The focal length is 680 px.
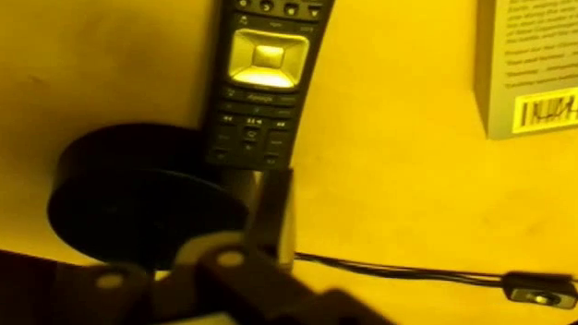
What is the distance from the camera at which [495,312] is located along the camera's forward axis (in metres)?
0.572

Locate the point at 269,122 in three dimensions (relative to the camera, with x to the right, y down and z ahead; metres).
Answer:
(-0.009, -0.020, 0.331)

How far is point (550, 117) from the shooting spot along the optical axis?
0.319m

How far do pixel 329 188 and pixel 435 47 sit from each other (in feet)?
0.442

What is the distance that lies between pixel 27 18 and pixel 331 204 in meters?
0.213

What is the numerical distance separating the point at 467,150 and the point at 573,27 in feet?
0.407

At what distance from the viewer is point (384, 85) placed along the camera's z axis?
345mm

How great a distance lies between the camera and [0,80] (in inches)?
13.91

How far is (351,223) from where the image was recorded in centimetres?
45.9

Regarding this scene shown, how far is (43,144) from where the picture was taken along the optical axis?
39.6 cm

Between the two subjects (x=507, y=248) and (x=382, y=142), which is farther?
(x=507, y=248)

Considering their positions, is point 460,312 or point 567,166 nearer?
point 567,166

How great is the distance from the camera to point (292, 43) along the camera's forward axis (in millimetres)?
284

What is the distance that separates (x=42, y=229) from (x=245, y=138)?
20.1 cm

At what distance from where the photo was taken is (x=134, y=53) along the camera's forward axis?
33.2cm

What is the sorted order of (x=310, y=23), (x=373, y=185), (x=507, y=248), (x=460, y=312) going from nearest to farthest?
(x=310, y=23) < (x=373, y=185) < (x=507, y=248) < (x=460, y=312)

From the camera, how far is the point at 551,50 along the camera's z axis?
0.931 feet

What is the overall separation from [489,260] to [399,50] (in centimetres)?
23.3

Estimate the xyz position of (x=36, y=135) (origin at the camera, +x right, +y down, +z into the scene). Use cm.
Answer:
(-13.9, -1.6, 38.8)

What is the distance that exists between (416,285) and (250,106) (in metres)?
0.270

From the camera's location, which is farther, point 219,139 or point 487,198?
point 487,198

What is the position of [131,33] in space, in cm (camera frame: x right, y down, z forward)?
(-7.3, -6.1, 32.2)

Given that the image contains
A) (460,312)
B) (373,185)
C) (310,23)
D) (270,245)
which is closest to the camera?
(270,245)
